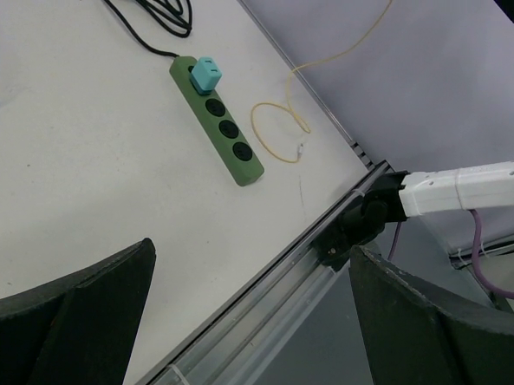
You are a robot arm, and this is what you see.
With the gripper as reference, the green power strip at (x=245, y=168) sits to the left.
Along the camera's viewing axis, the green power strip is 0.552 m out.
